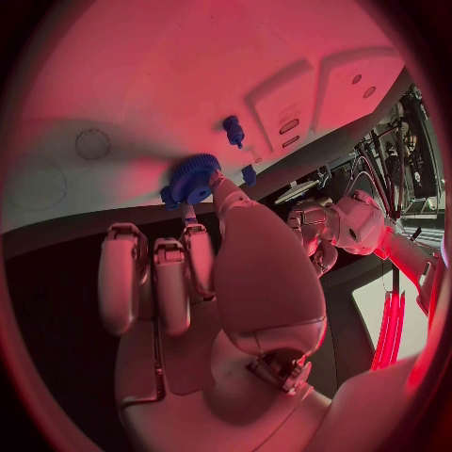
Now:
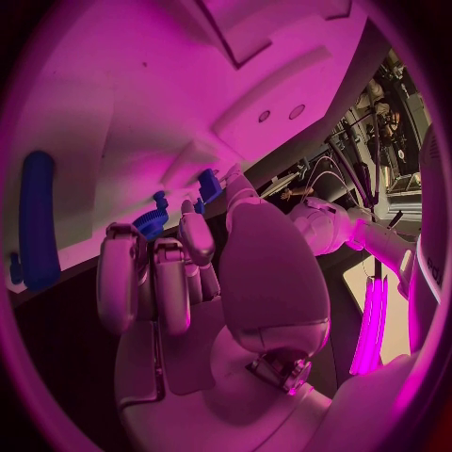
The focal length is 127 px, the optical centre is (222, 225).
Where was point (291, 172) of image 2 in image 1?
[310, 179]
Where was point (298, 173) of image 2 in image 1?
[317, 181]
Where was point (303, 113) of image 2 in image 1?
[369, 98]
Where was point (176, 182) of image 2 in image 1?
[268, 106]
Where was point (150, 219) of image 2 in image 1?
[204, 161]
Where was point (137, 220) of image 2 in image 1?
[185, 158]
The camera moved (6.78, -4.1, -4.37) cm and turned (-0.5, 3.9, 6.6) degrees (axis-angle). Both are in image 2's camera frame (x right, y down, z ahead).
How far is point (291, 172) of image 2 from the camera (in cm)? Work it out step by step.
Same point in image 1: (310, 179)
Lens distortion: too large to triangulate
Depth by eye ~ 130.9 cm
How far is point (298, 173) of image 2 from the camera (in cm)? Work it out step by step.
Same point in image 1: (317, 181)
Lens distortion: too large to triangulate
Depth by eye ~ 123.0 cm
